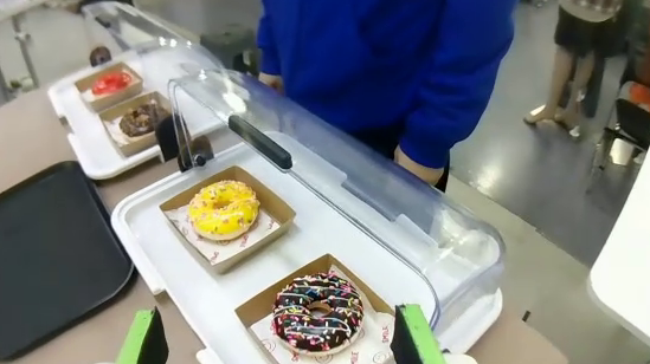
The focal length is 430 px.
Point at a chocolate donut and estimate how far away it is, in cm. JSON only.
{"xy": [325, 293], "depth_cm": 43.8}
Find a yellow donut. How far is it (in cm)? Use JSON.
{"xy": [223, 210], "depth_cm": 54.3}
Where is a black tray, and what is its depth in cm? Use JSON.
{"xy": [43, 255], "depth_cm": 53.5}
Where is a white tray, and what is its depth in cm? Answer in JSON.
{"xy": [101, 161], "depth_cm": 68.2}
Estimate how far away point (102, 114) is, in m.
0.765
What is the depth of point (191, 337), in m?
0.446
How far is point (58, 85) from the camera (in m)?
0.901
